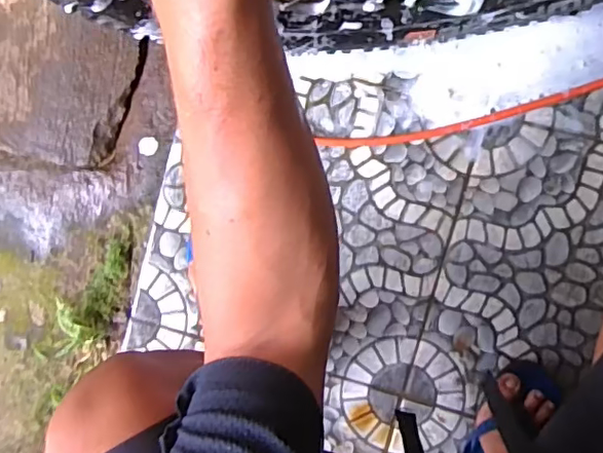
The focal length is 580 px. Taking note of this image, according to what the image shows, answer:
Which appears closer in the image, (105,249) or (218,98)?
(218,98)

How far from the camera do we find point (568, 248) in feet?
2.526

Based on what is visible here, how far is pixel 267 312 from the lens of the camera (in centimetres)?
31.9

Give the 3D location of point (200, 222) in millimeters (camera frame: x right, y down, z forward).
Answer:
(-53, -2, 296)

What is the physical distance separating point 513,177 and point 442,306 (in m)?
0.195

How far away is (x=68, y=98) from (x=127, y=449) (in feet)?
2.083

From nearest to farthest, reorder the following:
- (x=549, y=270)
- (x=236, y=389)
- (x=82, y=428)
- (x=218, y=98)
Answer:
(x=218, y=98) < (x=236, y=389) < (x=82, y=428) < (x=549, y=270)

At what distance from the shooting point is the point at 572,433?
0.531 metres

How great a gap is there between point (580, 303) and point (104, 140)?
2.266 ft

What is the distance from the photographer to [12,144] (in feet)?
2.707

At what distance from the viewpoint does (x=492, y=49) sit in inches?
29.79

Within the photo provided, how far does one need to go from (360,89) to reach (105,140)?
36.7cm

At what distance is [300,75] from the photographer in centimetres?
76.9

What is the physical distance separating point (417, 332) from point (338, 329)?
0.108m

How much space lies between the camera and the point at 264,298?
0.314 meters

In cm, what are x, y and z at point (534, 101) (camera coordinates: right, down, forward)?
(30.0, -16.3, 75.7)

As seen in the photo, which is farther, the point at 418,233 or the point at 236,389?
the point at 418,233

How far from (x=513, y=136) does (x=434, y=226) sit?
15.5 cm

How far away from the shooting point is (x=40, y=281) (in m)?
0.846

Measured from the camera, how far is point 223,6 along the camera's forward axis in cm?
21.1

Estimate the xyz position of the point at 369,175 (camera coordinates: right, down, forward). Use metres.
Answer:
(0.090, -0.070, 0.779)

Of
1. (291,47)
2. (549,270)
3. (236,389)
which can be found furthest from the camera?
(549,270)

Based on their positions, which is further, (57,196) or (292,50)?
(57,196)
